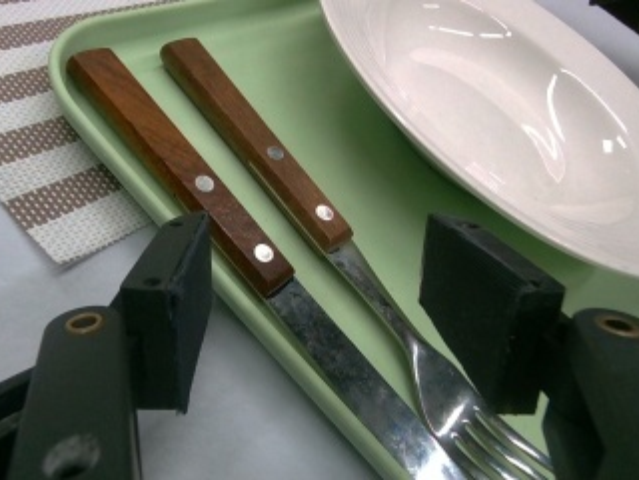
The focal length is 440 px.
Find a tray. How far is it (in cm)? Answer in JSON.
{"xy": [266, 37], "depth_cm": 20.5}
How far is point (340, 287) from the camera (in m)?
0.142
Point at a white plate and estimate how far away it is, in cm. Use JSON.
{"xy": [502, 93], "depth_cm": 24.8}
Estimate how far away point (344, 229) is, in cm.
14.1
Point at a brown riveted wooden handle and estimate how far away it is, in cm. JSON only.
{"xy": [110, 87], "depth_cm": 13.6}
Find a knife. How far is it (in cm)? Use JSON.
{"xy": [148, 133], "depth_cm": 13.2}
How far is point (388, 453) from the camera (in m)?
0.108
